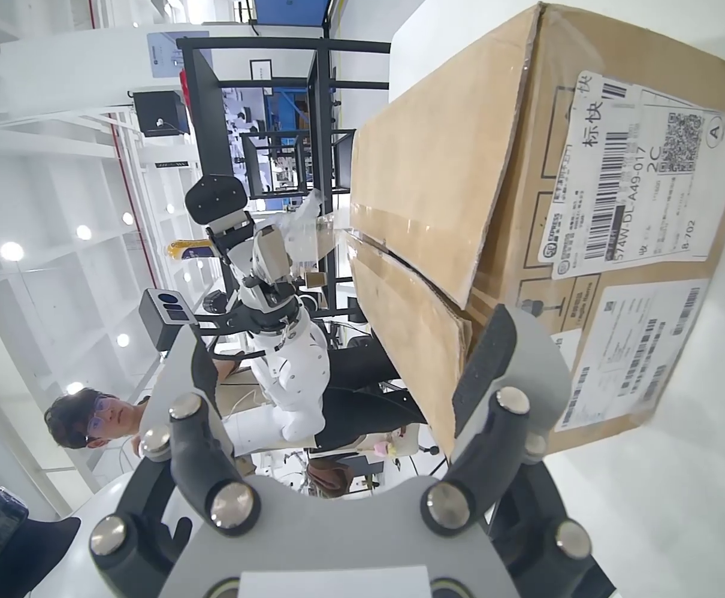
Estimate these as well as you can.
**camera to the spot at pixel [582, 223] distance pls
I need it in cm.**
I'd say 13 centimeters.

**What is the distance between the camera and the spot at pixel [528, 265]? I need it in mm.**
135 millimeters or so.

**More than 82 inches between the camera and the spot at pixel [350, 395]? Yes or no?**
no

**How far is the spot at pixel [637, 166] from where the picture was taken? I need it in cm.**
It's about 13 centimeters away.

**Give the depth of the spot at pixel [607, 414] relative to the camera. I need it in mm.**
Depth: 197 millimeters.

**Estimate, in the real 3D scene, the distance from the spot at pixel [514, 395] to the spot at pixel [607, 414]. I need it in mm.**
Just about 191 millimeters.

